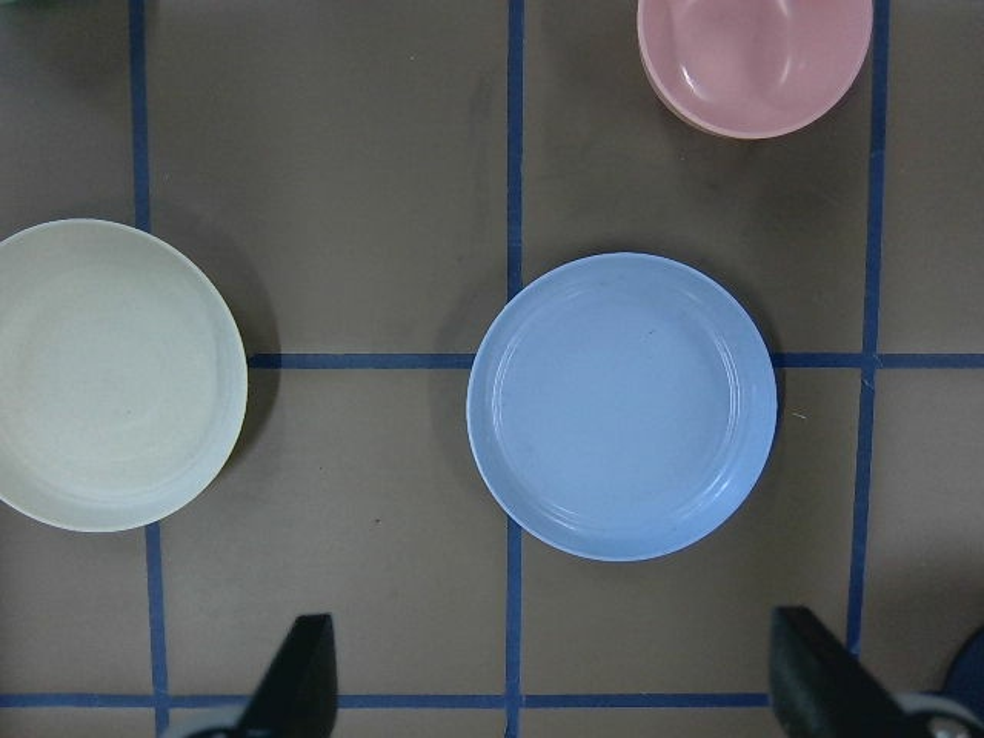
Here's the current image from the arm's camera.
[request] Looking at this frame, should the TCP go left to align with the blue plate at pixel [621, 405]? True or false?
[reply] False
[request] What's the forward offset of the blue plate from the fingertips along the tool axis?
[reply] About 12.8 inches
